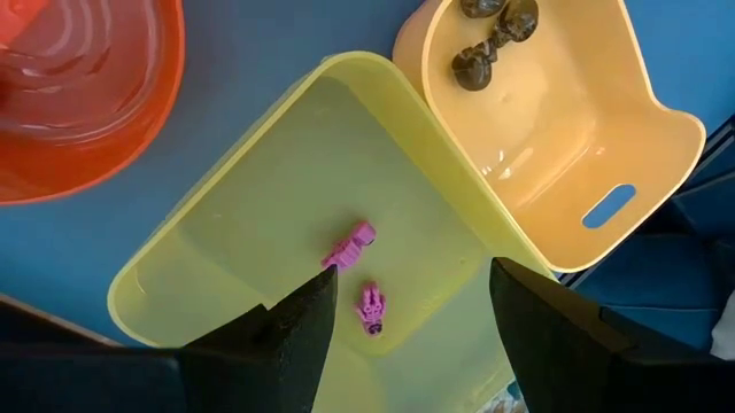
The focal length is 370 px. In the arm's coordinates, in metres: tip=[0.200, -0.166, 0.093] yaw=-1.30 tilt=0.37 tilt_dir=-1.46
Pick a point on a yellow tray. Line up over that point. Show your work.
Yellow tray: pixel (317, 173)
Where the gripper would land: (323, 177)
Gap right in the picture: about -0.003 m
Gap up in the picture: about 0.002 m
Picture right, in the arm's axes = (cos(yaw), sin(yaw)) = (cos(-1.30), sin(-1.30)) = (0.267, -0.964)
Picture up, in the arm's axes = (-sin(yaw), cos(yaw)) = (0.964, 0.267)
Move = gap right * picture right + gap up * picture up = -0.003 * (0.267, -0.964) + 0.002 * (0.964, 0.267) = (0.001, 0.003) m
New position = tip + move = (0.200, -0.166) + (0.001, 0.003) = (0.201, -0.163) m
Distance to move = sqrt(0.001^2 + 0.003^2) = 0.003 m
Lined up already (within 0.02 m)? 0.003 < 0.02, so yes
